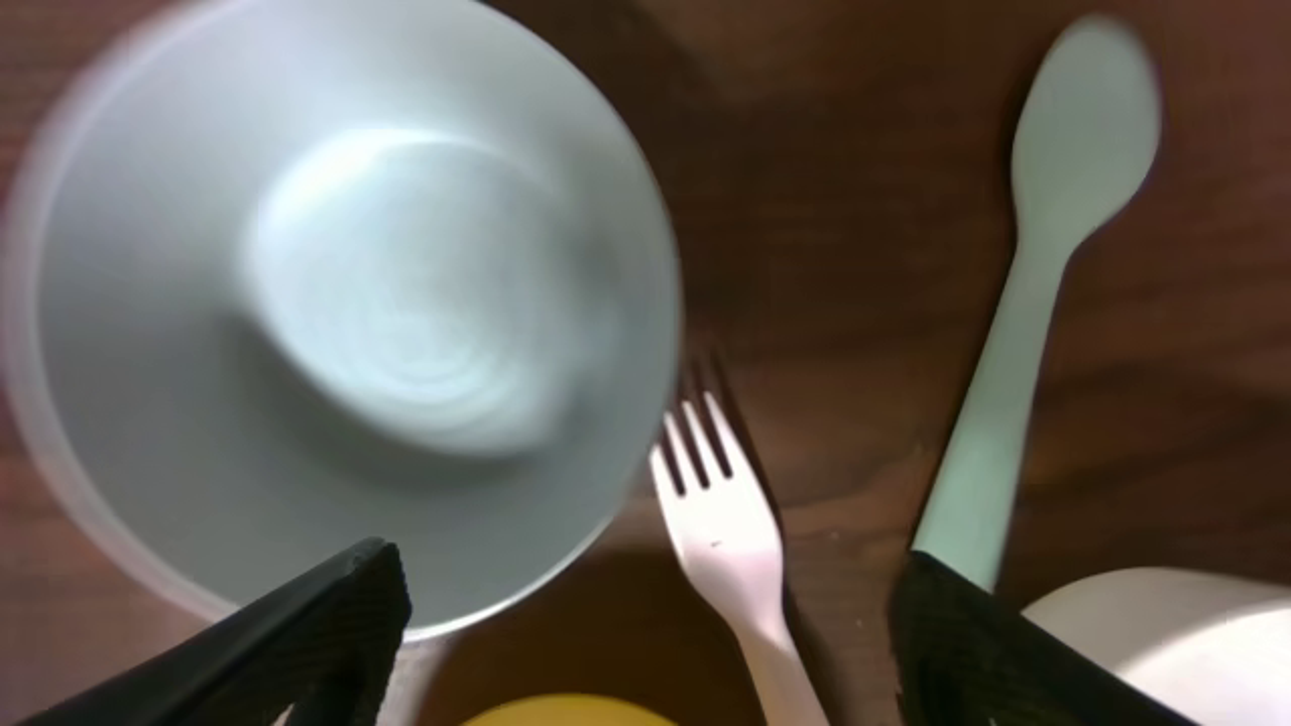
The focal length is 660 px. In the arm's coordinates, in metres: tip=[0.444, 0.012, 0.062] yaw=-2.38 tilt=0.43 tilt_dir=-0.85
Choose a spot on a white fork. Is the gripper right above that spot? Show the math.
White fork: at (723, 533)
Spot straight below the gripper: (635, 498)
Error right in the picture ≈ 0.022 m
Error up in the picture ≈ -0.009 m
Picture right, in the arm's axes = (cos(yaw), sin(yaw)) = (cos(-2.38), sin(-2.38)) = (-0.724, -0.690)
Picture up, in the arm's axes = (-sin(yaw), cos(yaw)) = (0.690, -0.724)
Move = error right × picture right + error up × picture up = 0.022 × (-0.724, -0.690) + (-0.009) × (0.690, -0.724) = (-0.022, -0.009) m
New position = tip + move = (0.444, 0.012) + (-0.022, -0.009) = (0.422, 0.003) m
Length of the move = √((-0.022)² + (-0.009)²) = 0.024 m
Lined up (within 0.02 m)? 0.024 ≥ 0.02, so no
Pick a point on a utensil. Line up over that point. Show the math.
Utensil: at (1086, 138)
Spot straight below the gripper: (635, 498)
Error right in the picture ≈ 0.112 m
Error up in the picture ≈ 0.090 m
Picture right, in the arm's axes = (cos(yaw), sin(yaw)) = (cos(-2.38), sin(-2.38)) = (-0.724, -0.690)
Picture up, in the arm's axes = (-sin(yaw), cos(yaw)) = (0.690, -0.724)
Move = error right × picture right + error up × picture up = 0.112 × (-0.724, -0.690) + 0.090 × (0.690, -0.724) = (-0.019, -0.142) m
New position = tip + move = (0.444, 0.012) + (-0.019, -0.142) = (0.425, -0.130) m
Length of the move = √((-0.019)² + (-0.142)²) = 0.143 m
Lined up before moving (within 0.02 m)? 0.143 ≥ 0.02, so no
